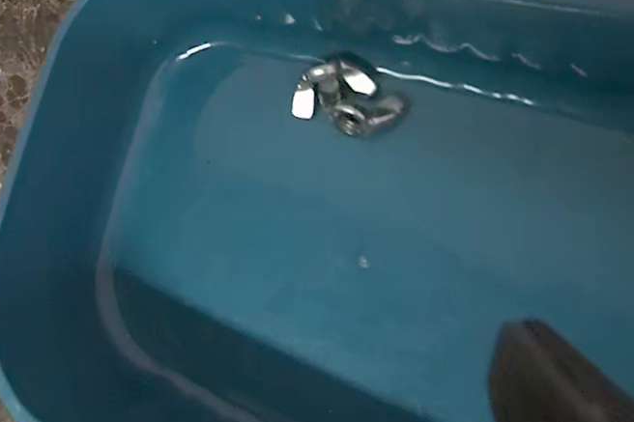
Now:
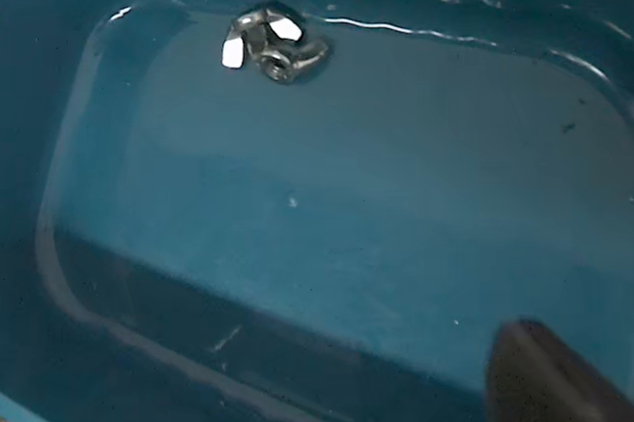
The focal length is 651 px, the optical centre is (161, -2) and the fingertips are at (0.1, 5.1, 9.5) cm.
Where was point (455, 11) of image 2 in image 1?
[544, 78]
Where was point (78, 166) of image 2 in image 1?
[140, 207]
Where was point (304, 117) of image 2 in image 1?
[379, 174]
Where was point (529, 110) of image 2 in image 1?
[620, 186]
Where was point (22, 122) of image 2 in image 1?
[87, 159]
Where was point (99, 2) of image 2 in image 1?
[164, 41]
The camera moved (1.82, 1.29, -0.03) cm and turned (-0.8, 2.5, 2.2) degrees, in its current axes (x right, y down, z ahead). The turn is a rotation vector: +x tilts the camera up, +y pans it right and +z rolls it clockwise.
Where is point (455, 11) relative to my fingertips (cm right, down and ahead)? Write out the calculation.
In image 1: (544, 78)
Lens distortion: small
Without the rotation = (544, 78) rotated by (0.8, -2.5, -2.2) degrees = (509, 53)
Parallax in x = 509 − 455 = 54 px
Pixels from centre = 509 − 161 = 348 px
Depth = (focal length × move right − pixels from centre × move ahead) / parallax = (651 × 1.82 − 348 × (-0.03)) / 54 = (1184.82 − (-10.44)) / 54 = 1195.26 / 54 = 22.1 cm
Right of the camera = (x − centre x) × depth / focal length = (455 − 161) × 22.1 / 651 = 10.0 cm
Down from the camera = (y − centre y) × depth / focal length = (11 − (-2)) × 22.1 / 651 = 0.4 cm
Offset = (right, down, depth) − fingertips = (10.0, 0.4, 22.1) − (0.1, 5.1, 9.5) = (9.9, -4.7, 12.6) cm
Between the fingers? no
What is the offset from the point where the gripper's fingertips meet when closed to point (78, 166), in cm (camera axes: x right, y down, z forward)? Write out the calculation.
In image 1: (140, 207)
Lens distortion: small
Without the rotation = (140, 207) rotated by (0.8, -2.5, -2.2) degrees = (120, 199)
Parallax in x = 120 − 78 = 42 px
Pixels from centre = 120 − 161 = -41 px
Depth = (focal length × move right − pixels from centre × move ahead) / parallax = (651 × 1.82 − (-41) × (-0.03)) / 42 = (1184.82 − 1.23) / 42 = 1183.59 / 42 = 28.2 cm
Right of the camera ≈ -3.6 cm
Down from the camera ≈ 6.8 cm
Offset = (right, down, depth) − fingertips = (-3.6, 6.8, 28.2) − (0.1, 5.1, 9.5) = (-3.7, 1.7, 18.7) cm
Between the fingers? no
